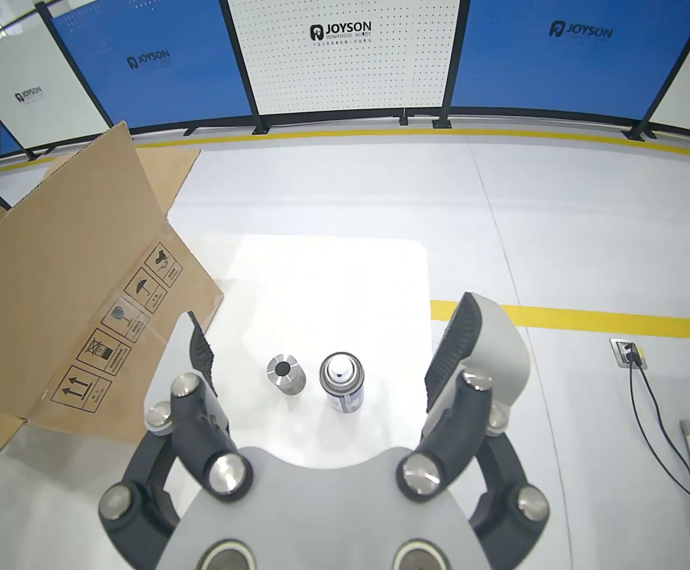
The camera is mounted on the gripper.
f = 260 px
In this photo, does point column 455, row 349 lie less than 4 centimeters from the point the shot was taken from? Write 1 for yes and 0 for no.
0
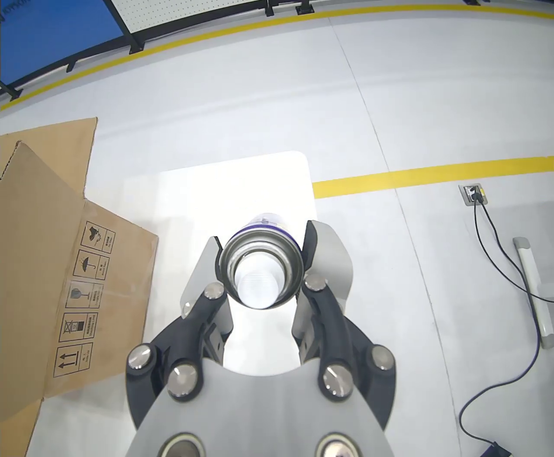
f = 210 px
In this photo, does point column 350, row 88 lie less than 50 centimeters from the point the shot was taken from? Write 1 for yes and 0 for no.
0
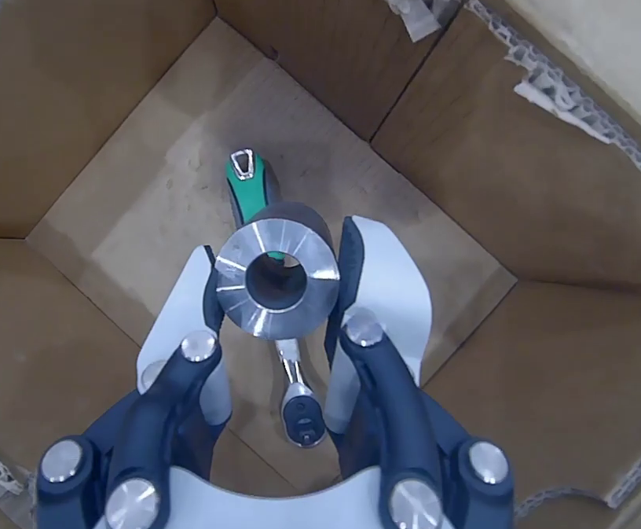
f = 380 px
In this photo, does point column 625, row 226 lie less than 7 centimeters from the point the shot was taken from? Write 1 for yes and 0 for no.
0
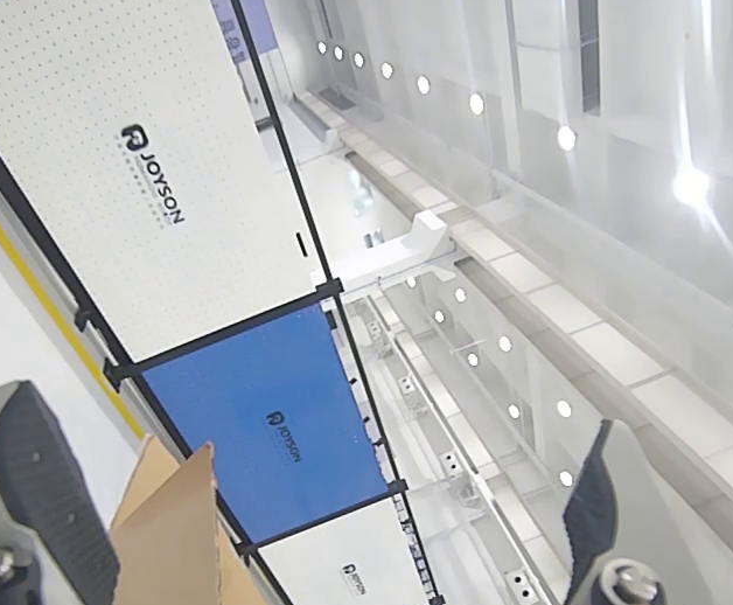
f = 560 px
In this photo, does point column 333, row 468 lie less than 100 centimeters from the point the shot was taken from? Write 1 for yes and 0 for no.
0
